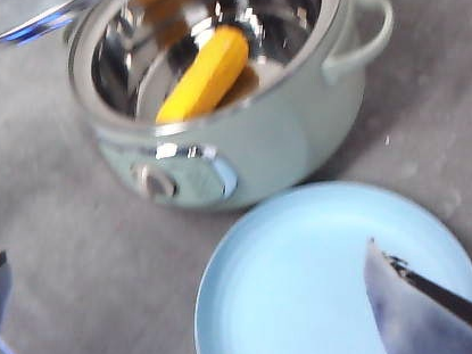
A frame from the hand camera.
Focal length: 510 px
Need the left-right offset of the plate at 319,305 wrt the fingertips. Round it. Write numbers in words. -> Right by four inches
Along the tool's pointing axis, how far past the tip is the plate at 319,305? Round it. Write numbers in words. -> Eight inches
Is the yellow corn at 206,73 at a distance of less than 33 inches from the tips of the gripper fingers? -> Yes
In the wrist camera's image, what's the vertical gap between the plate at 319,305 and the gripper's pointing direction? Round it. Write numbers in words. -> Down by seven inches
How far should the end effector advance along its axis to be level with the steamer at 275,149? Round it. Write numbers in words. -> Ten inches
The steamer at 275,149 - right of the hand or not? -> Yes
